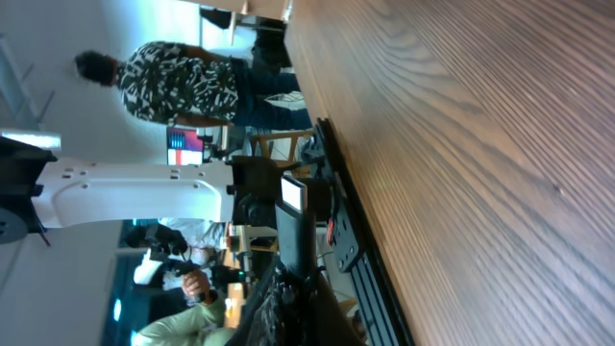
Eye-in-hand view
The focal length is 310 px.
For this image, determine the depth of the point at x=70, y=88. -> About 327.3 cm from the camera.
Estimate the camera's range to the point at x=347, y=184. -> Around 45.0 cm.
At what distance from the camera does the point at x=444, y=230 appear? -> I'd say 27.7 cm.
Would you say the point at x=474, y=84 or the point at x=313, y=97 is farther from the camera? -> It would be the point at x=313, y=97.
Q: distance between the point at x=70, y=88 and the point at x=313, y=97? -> Roughly 371.6 cm.
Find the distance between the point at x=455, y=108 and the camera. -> 26.8 cm, roughly.
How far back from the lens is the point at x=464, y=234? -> The camera is 25.5 cm from the point at x=464, y=234.
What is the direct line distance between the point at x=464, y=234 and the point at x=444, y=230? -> 2.3 cm or so.
